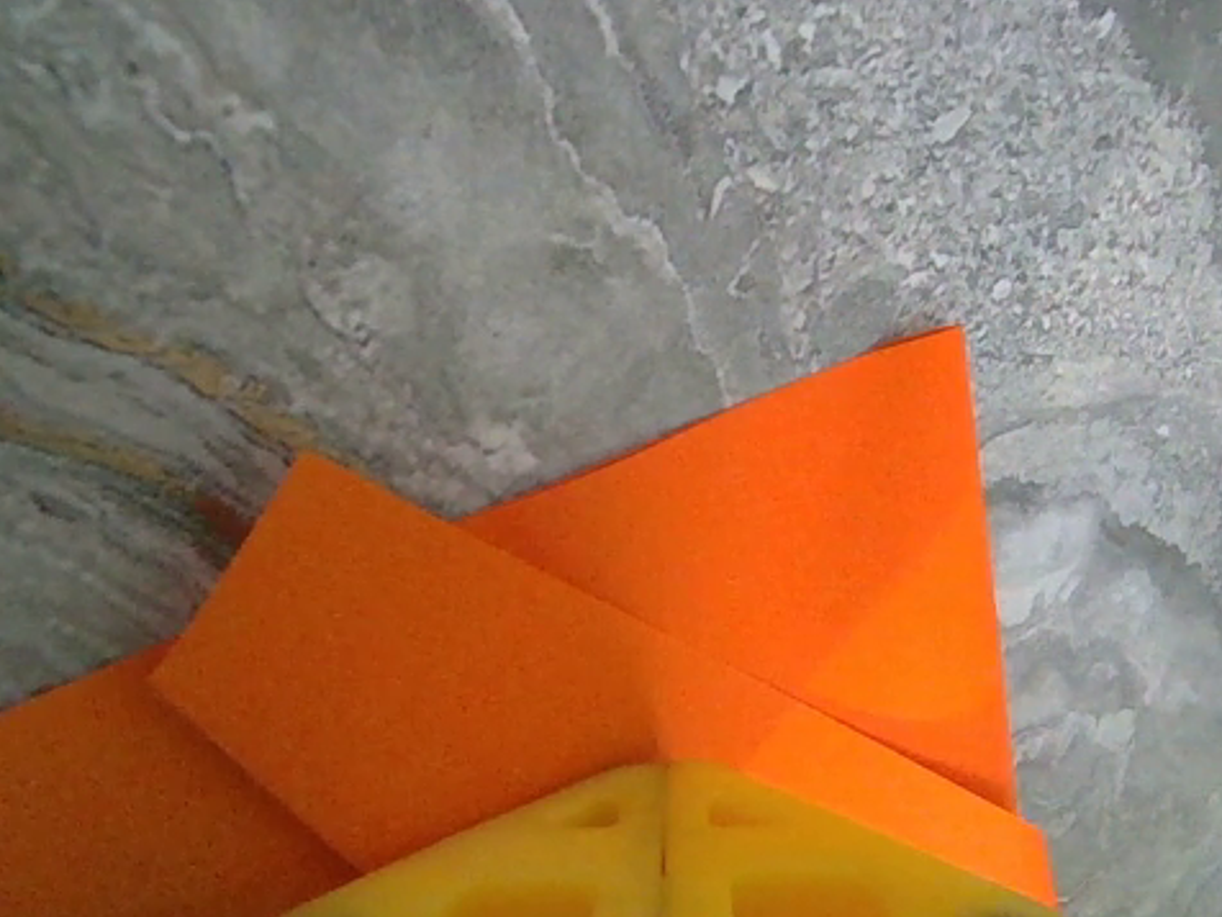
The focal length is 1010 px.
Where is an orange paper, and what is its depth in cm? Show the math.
Position in the image: (799, 535)
Edges: (738, 667), (904, 342)
Span in the image = √((904 - 738)² + (667 - 342)²) = 365 px
Physical span ≈ 3.6 cm
Distance from the camera = focal length × physical span / span in the image = 1010 × 3.6 / 365 = 10.0 cm
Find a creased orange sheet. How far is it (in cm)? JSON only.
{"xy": [65, 869], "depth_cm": 6.2}
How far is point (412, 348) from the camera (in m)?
0.07
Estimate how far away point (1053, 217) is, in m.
0.12
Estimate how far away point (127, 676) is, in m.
0.06
